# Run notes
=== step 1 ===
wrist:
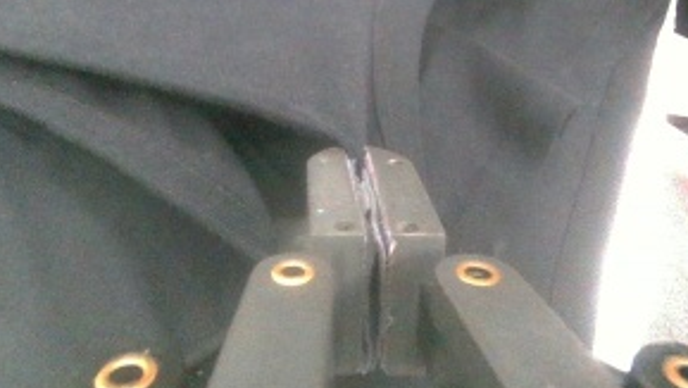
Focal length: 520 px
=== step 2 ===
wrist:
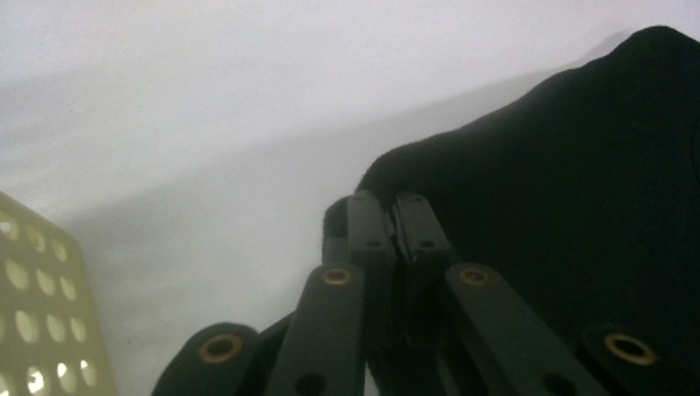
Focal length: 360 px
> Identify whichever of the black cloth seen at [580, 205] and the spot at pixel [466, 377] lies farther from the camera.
The black cloth seen at [580, 205]
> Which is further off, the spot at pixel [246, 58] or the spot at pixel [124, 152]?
The spot at pixel [246, 58]
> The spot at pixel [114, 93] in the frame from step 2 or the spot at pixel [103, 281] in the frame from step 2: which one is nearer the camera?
The spot at pixel [103, 281] in the frame from step 2
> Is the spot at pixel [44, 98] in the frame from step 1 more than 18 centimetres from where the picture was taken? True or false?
False
